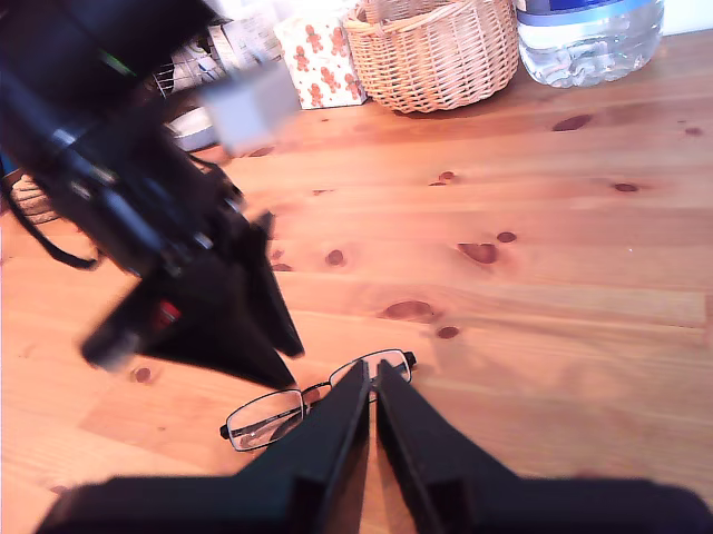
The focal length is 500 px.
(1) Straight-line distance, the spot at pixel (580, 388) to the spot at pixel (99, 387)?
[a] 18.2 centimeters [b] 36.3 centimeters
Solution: [b] 36.3 centimeters
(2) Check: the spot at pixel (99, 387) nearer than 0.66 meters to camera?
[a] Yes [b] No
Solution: [a] Yes
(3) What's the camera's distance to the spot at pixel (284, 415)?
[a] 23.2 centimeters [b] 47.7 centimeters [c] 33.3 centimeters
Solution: [c] 33.3 centimeters
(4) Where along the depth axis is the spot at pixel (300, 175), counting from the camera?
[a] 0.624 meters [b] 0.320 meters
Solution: [a] 0.624 meters
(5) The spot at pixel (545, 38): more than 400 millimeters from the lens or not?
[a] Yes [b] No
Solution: [a] Yes
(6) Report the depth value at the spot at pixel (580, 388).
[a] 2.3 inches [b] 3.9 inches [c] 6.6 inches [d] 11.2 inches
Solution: [d] 11.2 inches
